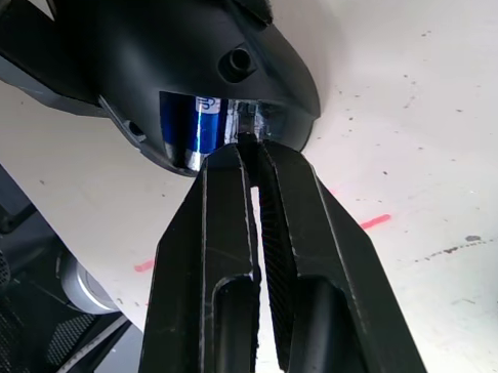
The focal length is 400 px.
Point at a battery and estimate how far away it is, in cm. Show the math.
Location: (206, 136)
Edge pixels: (189, 132), (222, 136)
Size in pixels = √((222 - 189)² + (136 - 132)²) = 33 px
True size ≈ 1.0 cm
Depth = focal length × true size / size in pixels = 400 × 1.0 / 33 = 12.1 cm
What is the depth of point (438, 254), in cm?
14.4
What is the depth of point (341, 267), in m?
0.060
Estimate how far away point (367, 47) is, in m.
0.122
